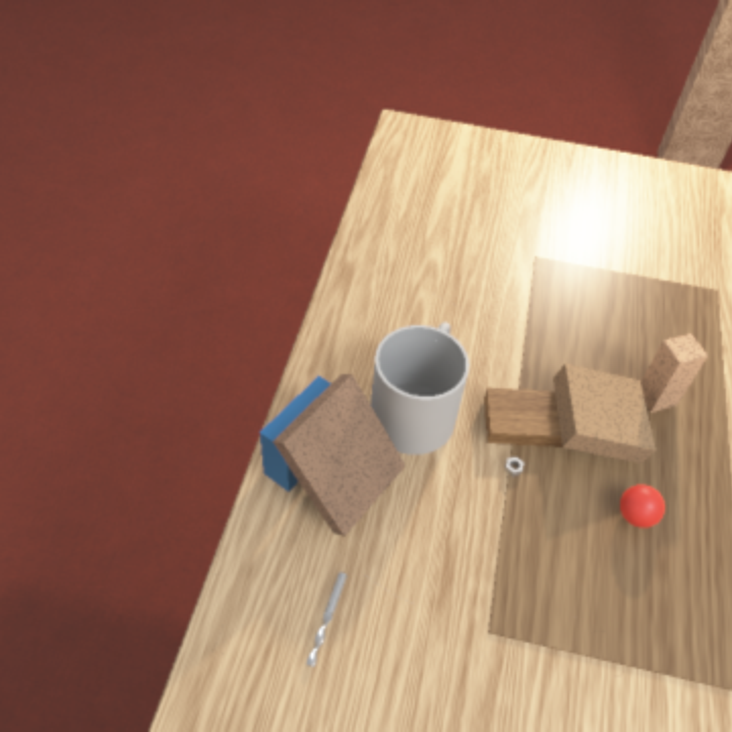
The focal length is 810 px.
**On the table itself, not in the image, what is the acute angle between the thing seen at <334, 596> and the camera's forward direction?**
Roughly 14°

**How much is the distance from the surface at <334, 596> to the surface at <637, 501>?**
Roughly 29.2 cm

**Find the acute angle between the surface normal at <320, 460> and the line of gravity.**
Roughly 51°

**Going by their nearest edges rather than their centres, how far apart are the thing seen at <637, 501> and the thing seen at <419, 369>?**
Roughly 17.3 cm

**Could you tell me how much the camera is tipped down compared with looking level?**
Roughly 52°

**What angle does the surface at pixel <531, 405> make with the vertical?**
Roughly 90°

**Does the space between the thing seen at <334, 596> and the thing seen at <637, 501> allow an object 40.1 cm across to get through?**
No

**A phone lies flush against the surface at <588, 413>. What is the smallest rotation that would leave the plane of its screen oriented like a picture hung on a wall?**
Roughly 75°

